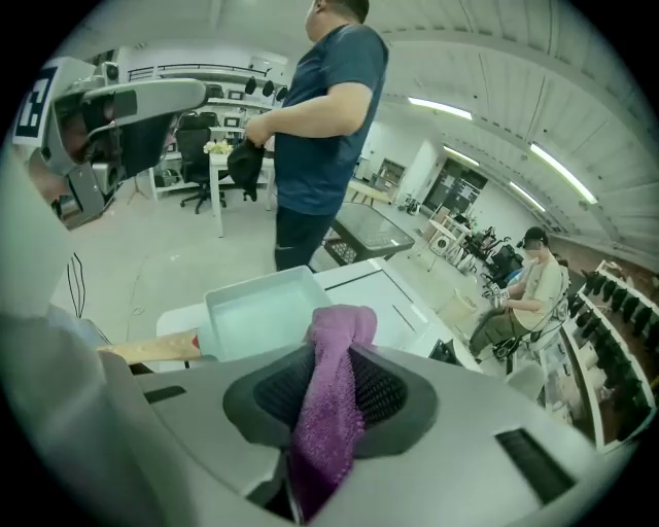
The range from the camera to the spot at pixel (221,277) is 1.15 m.
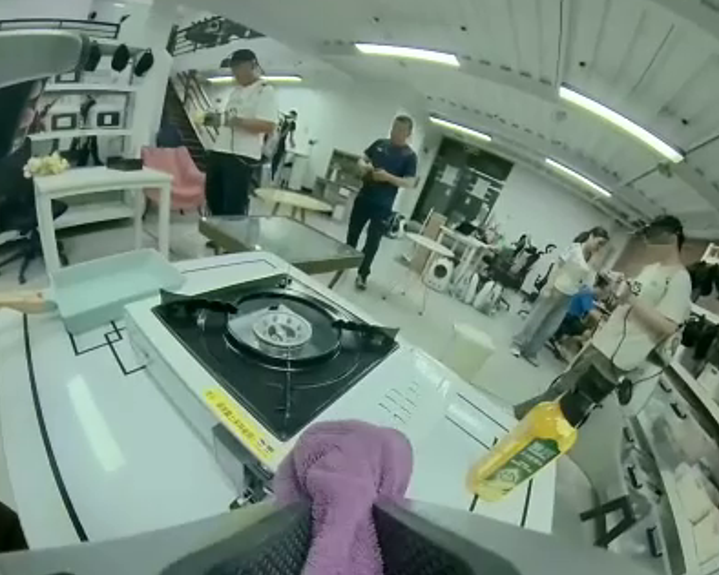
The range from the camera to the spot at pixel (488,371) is 2.31 m.
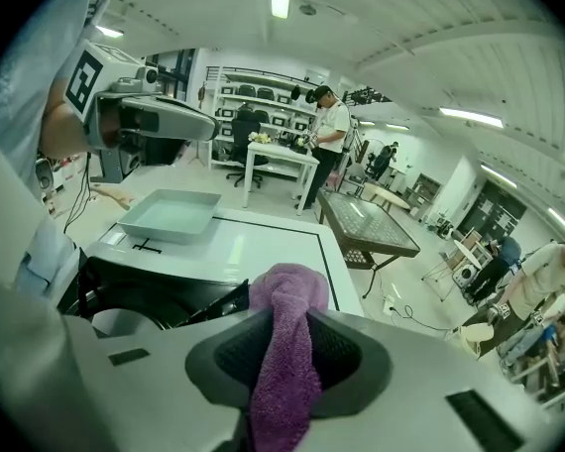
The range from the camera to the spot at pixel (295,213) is 2.15 m.
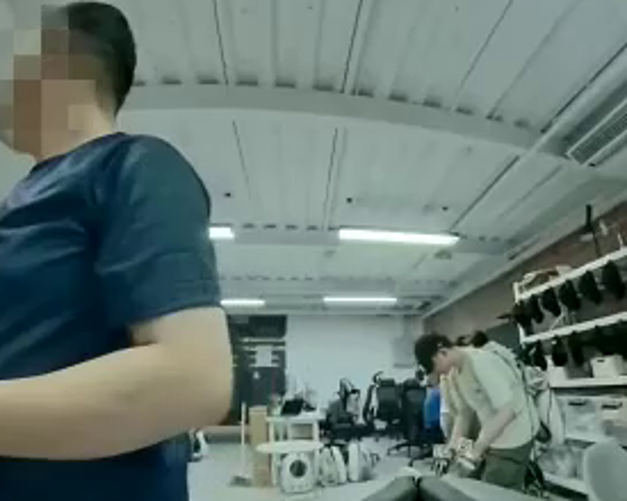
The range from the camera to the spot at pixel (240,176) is 3.28 m.
